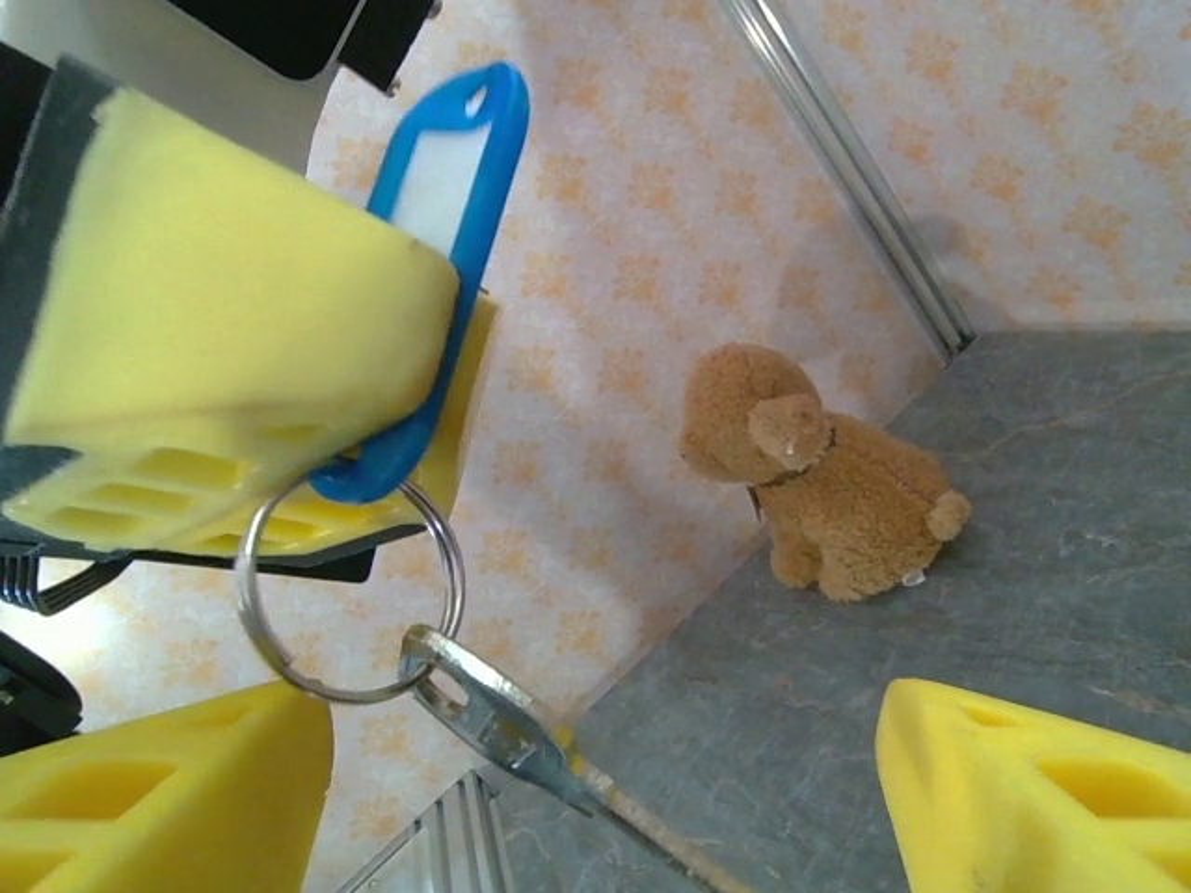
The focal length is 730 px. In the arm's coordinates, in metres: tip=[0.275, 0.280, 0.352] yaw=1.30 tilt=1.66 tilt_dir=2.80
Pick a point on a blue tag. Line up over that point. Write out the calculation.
Blue tag: pixel (441, 196)
Spot straight below the gripper: (605, 714)
Offset right in the picture ≈ 0.024 m, ignoring height (the point only appears left of the landing spot because of the viewpoint)
Offset up in the picture ≈ 0.000 m
Picture right, in the arm's axes = (cos(yaw), sin(yaw)) = (cos(1.30), sin(1.30)) = (0.267, 0.964)
Picture up, in the arm's axes = (-sin(yaw), cos(yaw)) = (-0.964, 0.267)
Move = offset right × picture right + offset up × picture up = 0.024 × (0.267, 0.964) + 0.000 × (-0.964, 0.267) = (0.006, 0.023) m
Target = tip + move = (0.275, 0.280) + (0.006, 0.023) = (0.281, 0.303) m
Length of the move = √(0.006² + 0.023²) = 0.024 m
Lined up to begin with (within 0.02 m)? 0.024 ≥ 0.02, so no
